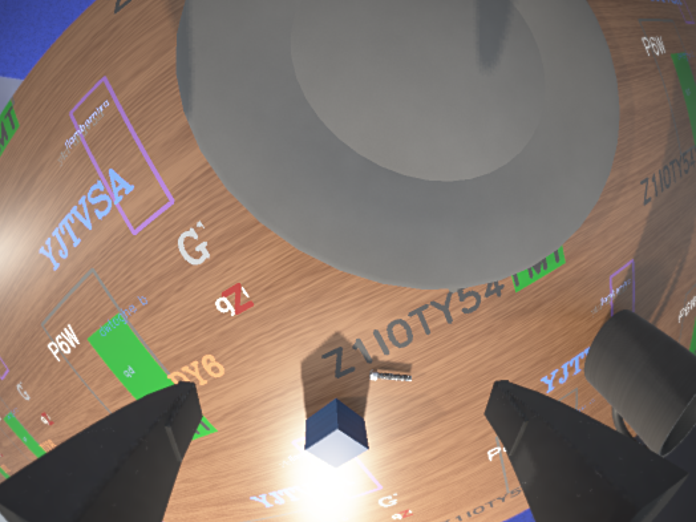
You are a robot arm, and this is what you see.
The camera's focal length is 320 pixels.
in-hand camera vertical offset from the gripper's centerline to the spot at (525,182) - Up: 8.4 centimeters
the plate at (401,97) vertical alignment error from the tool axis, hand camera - Up: 11.8 centimeters
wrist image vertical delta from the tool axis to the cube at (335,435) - Down: 5.6 centimeters
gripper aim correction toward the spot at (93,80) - Left: 13.7 centimeters and up: 14.9 centimeters
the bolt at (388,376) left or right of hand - Right
